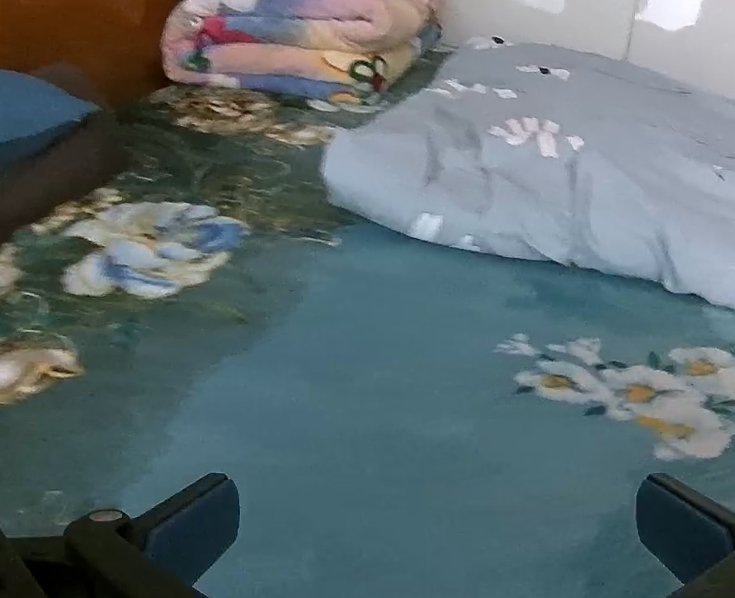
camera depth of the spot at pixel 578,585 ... 28.7cm
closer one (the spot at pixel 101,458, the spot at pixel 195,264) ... the spot at pixel 101,458
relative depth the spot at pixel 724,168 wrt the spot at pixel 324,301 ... 12.0cm
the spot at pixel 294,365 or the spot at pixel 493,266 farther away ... the spot at pixel 493,266
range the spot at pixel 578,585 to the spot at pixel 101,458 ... 29.1cm
